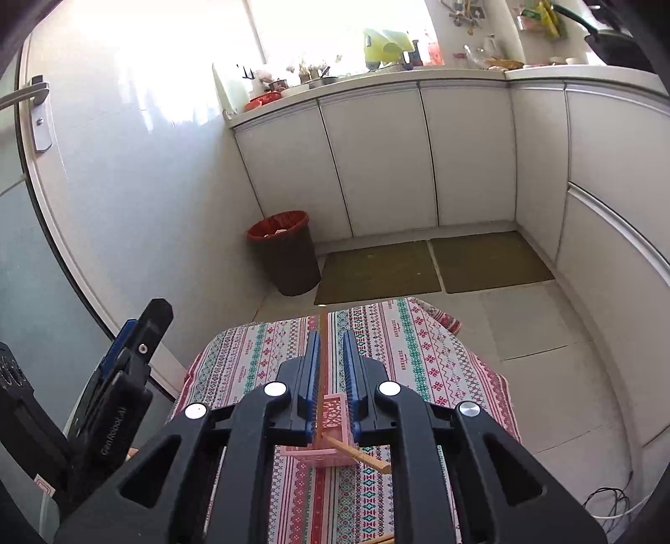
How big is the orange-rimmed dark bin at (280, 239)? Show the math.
Actual size ≈ 36.8 cm
Edge pixels: (274, 215), (295, 295)
Size in pixels = √((295 - 274)² + (295 - 215)²) = 83 px
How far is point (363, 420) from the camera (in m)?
0.07
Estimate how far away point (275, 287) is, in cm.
118.8
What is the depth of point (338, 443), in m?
0.23
